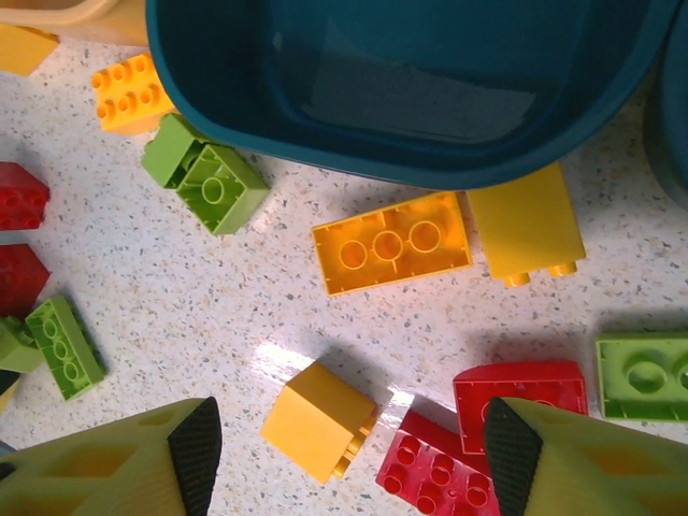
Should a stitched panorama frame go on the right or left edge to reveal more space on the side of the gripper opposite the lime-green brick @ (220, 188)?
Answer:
right
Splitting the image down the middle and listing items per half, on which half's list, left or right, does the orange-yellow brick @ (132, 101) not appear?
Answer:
right
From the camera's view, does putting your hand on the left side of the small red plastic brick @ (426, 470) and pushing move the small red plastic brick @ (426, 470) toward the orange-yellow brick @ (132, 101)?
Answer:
no
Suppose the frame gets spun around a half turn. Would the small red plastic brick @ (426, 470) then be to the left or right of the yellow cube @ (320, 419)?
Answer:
left
